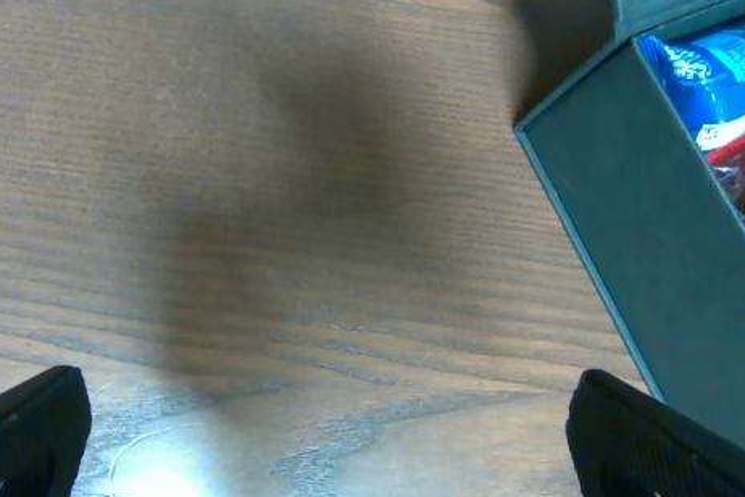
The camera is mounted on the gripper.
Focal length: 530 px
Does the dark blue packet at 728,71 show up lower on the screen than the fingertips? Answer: no
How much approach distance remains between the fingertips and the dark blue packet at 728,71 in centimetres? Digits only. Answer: 12
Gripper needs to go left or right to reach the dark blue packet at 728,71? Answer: right
